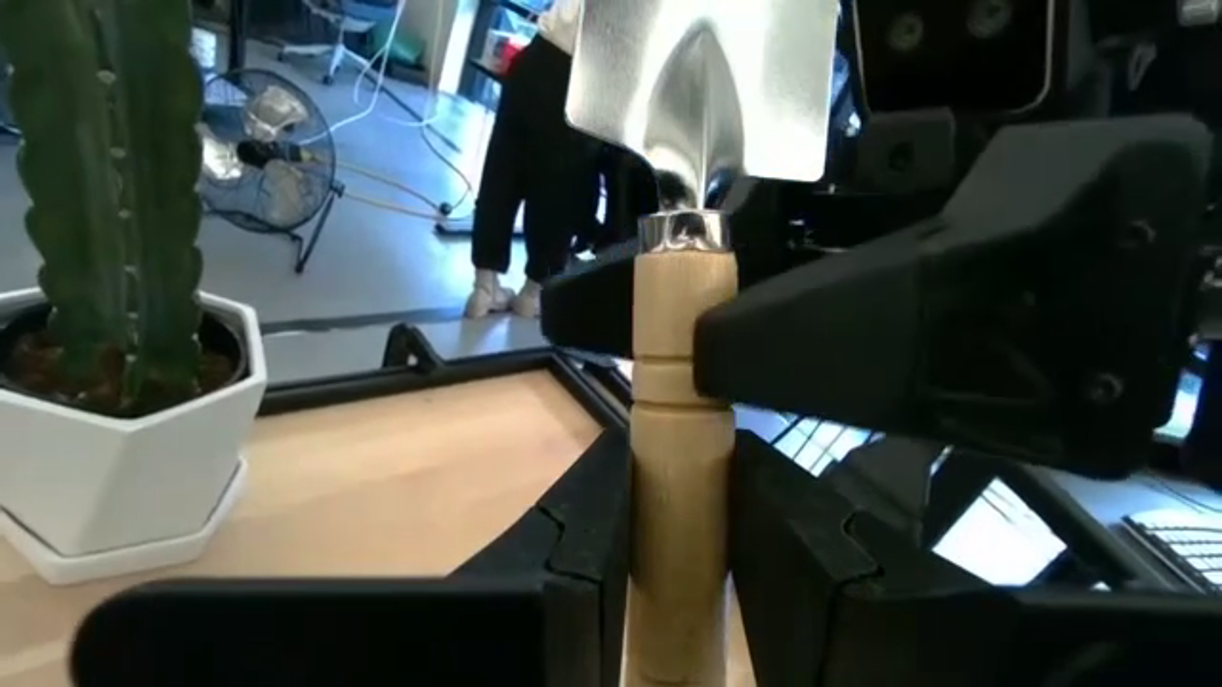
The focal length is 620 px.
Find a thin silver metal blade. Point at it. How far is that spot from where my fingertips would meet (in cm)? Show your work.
Where the fingertips would meet: pixel (674, 457), depth ~ 11.0 cm
Thin silver metal blade: pixel (701, 73), depth ~ 9.5 cm
Forward = object depth - fingertip depth = 9.5 - 11.0 = -1.5 cm
Right of the fingertips ~ 0.3 cm
Down from the fingertips ~ -6.1 cm
Straight-line distance = sqrt(forward**2 + right**2 + down**2) = sqrt((-1.5)**2 + 0.3**2 + (-6.1)**2) = 6.3 cm
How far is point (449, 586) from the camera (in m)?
0.035
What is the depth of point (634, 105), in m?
0.097
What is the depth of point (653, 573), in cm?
9.1
